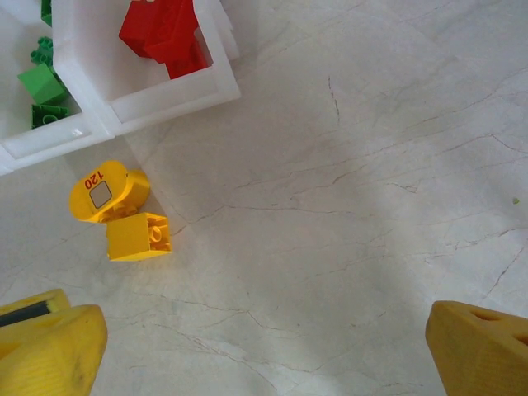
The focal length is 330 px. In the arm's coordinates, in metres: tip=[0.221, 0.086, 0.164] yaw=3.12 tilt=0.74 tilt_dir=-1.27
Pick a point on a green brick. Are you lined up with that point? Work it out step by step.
Green brick: at (46, 90)
Going straight down, the gripper lands at: (322, 293)
Offset right in the picture ≈ -0.253 m
Offset up in the picture ≈ 0.192 m
Picture right, in the arm's axes = (cos(yaw), sin(yaw)) = (cos(3.12), sin(3.12)) = (-1.000, 0.022)
Picture up, in the arm's axes = (-sin(yaw), cos(yaw)) = (-0.022, -1.000)
Move = offset right × picture right + offset up × picture up = -0.253 × (-1.000, 0.022) + 0.192 × (-0.022, -1.000) = (0.249, -0.198) m
New position = tip + move = (0.221, 0.086) + (0.249, -0.198) = (0.470, -0.112) m
Length of the move = √(0.249² + (-0.198)²) = 0.318 m
Lined up (within 0.02 m)? 0.318 ≥ 0.02, so no
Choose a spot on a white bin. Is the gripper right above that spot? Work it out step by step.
White bin: at (124, 92)
Going straight down, the gripper lands at: (322, 293)
Offset right in the picture ≈ -0.156 m
Offset up in the picture ≈ 0.168 m
Picture right, in the arm's axes = (cos(yaw), sin(yaw)) = (cos(3.12), sin(3.12)) = (-1.000, 0.022)
Picture up, in the arm's axes = (-sin(yaw), cos(yaw)) = (-0.022, -1.000)
Move = offset right × picture right + offset up × picture up = -0.156 × (-1.000, 0.022) + 0.168 × (-0.022, -1.000) = (0.152, -0.171) m
New position = tip + move = (0.221, 0.086) + (0.152, -0.171) = (0.373, -0.085) m
Length of the move = √(0.152² + (-0.171)²) = 0.229 m
Lined up (within 0.02 m)? 0.229 ≥ 0.02, so no
